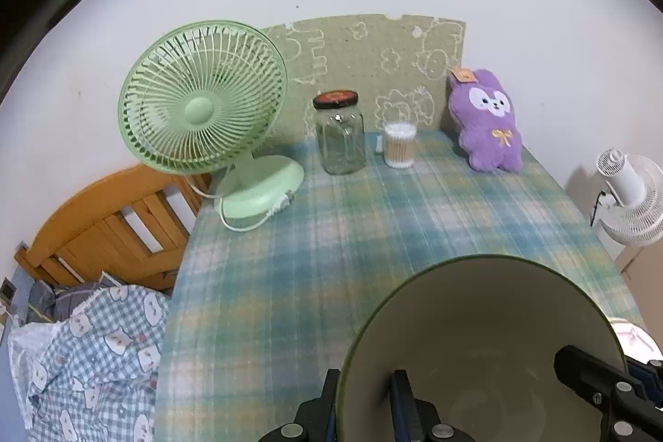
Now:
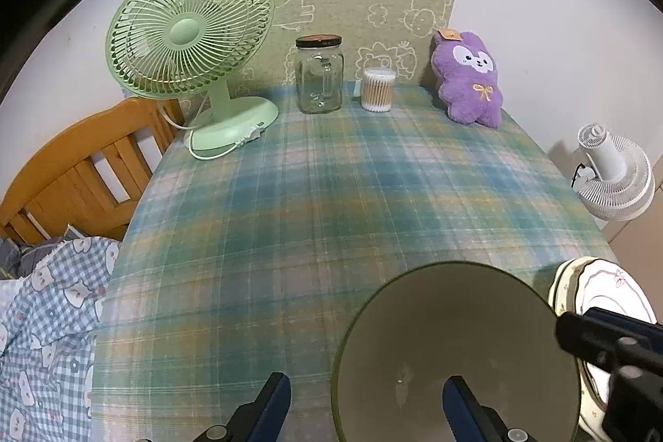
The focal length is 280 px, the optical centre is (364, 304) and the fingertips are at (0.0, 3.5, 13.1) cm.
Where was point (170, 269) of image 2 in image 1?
[221, 351]
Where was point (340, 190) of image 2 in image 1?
[372, 270]
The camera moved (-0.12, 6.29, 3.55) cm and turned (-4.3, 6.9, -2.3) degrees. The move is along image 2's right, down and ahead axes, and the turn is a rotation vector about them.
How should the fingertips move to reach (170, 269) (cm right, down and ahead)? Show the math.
Same point in image 1: (221, 351)
Lens distortion: too large to triangulate
Estimated depth ≈ 24.1 cm
Right of the camera ≈ -20.3 cm
Down from the camera ≈ -3.7 cm
From the fingertips = (right, down, depth) − fingertips = (-20.3, -3.7, 24.1) − (0.0, 3.5, 13.1) = (-20.3, -7.2, 11.0) cm
Between the fingers? no
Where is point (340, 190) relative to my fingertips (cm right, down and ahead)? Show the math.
Same point in image 1: (372, 270)
Lens distortion: too large to triangulate
Estimated depth ≈ 30.0 cm
Right of the camera ≈ -2.8 cm
Down from the camera ≈ -12.9 cm
From the fingertips = (right, down, depth) − fingertips = (-2.8, -12.9, 30.0) − (0.0, 3.5, 13.1) = (-2.8, -16.4, 16.9) cm
Between the fingers? no
